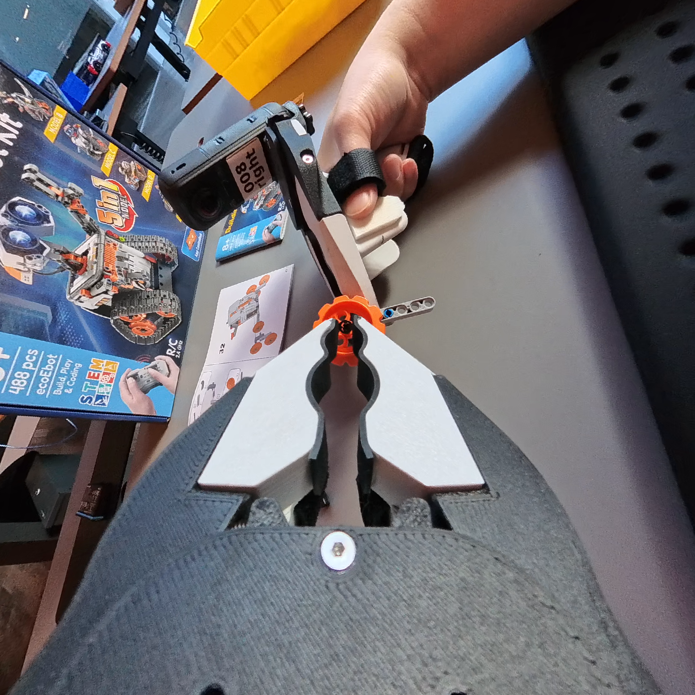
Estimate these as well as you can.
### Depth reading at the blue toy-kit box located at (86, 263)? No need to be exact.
It's roughly 0.31 m from the lens.

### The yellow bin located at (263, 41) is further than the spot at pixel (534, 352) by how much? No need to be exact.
My estimate is 0.25 m.

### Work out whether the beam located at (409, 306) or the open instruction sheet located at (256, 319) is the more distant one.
The more distant is the open instruction sheet.

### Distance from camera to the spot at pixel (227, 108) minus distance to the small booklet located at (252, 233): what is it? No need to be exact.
It's 0.18 m farther away.

